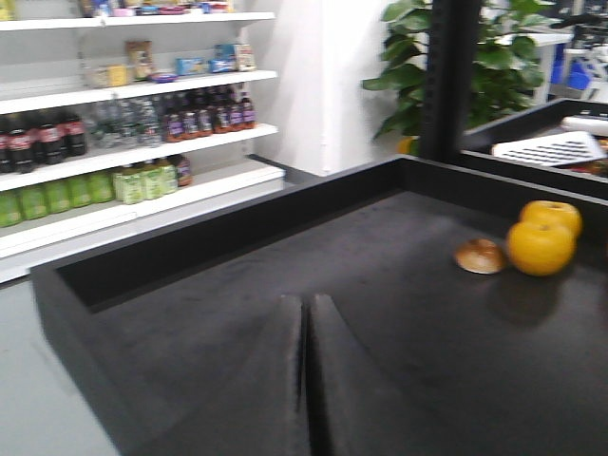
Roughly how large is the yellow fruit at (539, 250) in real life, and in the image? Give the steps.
Physical size ≈ 7.2 cm
Opposite edges: (537, 274), (543, 223)
Size in pixels = √((543 − 537)² + (274 − 223)²) = 51 px
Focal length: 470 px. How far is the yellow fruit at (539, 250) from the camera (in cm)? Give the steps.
Distance = focal length × physical size / size in pixels = 470 × 7.2 / 51 = 66.4 cm
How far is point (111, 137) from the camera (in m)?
2.187
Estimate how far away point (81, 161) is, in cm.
207.4
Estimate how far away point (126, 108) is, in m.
2.153
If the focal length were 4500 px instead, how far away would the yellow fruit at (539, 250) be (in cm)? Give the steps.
Distance = focal length × physical size / size in pixels = 4500 × 7.2 / 51 = 635.3 cm
